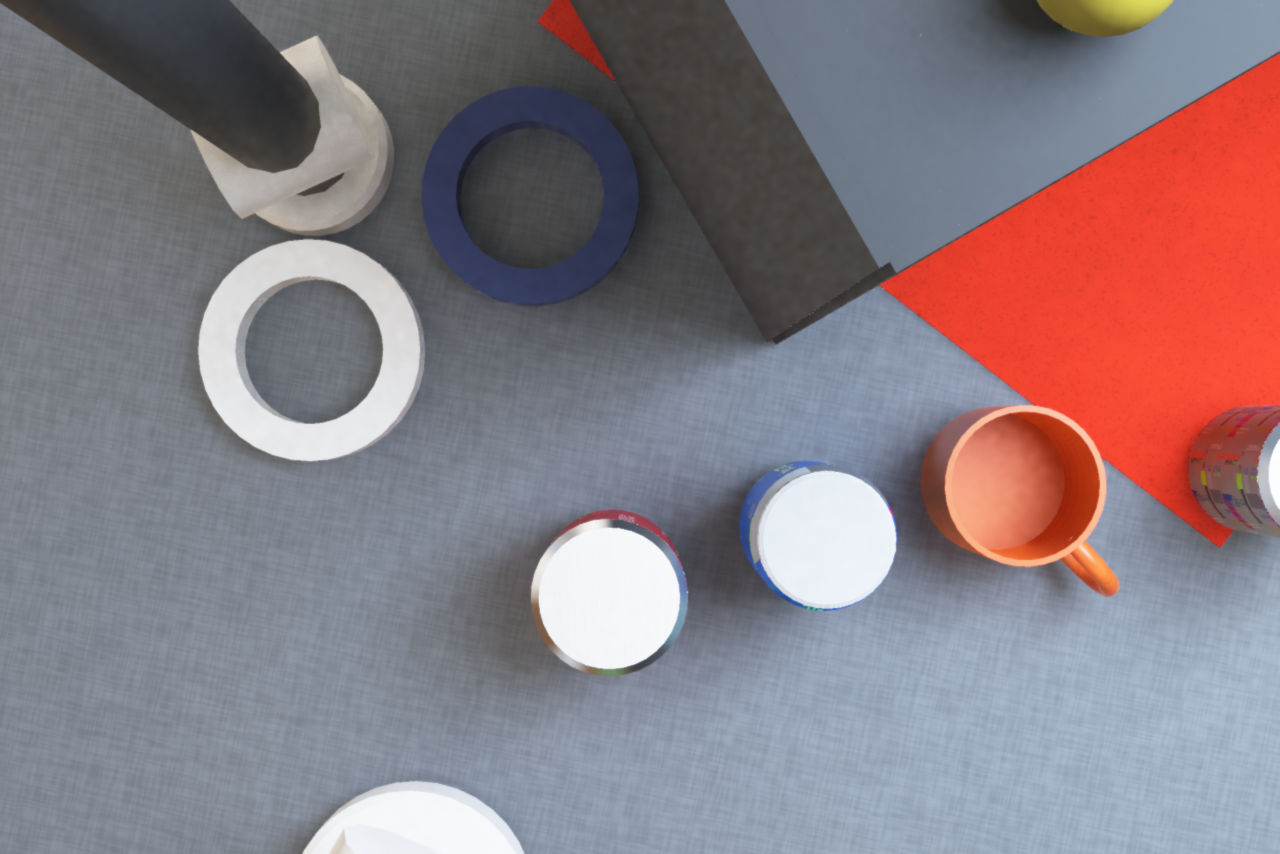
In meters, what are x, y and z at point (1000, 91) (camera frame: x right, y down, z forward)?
(0.100, -0.093, 0.537)

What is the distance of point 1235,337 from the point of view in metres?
1.013

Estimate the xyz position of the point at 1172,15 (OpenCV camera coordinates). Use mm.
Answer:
(148, -114, 537)

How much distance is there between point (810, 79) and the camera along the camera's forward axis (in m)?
0.537

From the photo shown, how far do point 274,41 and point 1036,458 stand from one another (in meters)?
0.456

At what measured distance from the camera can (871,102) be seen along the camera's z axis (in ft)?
1.762

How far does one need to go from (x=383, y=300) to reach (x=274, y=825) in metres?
0.282

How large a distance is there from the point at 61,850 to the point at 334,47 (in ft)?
1.462

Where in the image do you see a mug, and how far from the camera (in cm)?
(1019, 489), 101.2 cm

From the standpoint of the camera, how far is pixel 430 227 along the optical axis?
0.992 metres

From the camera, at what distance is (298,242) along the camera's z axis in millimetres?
992

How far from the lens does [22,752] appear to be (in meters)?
1.016

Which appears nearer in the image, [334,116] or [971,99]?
[971,99]

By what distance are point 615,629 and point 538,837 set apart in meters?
0.169

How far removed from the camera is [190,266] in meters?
1.016

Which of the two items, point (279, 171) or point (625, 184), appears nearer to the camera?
point (279, 171)

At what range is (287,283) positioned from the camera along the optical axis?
1007 millimetres

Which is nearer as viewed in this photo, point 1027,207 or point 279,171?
point 279,171
